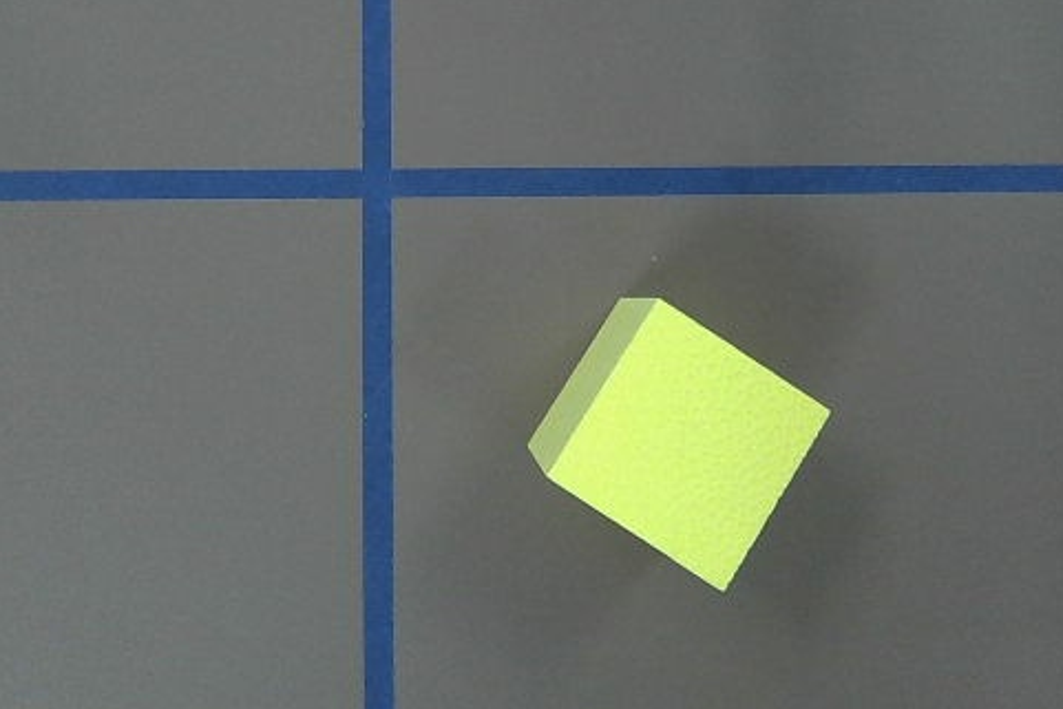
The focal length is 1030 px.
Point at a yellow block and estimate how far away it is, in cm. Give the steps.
Position in the image: (672, 431)
Edges: (620, 522), (734, 349)
Apparent size = sqrt((734 - 620)**2 + (522 - 349)**2) = 207 px
Actual size ~ 5.9 cm
Distance from the camera = focal length * actual size / apparent size = 1030 * 5.9 / 207 = 29.4 cm
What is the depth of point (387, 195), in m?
0.352
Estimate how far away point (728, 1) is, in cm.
36.5
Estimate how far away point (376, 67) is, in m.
0.354
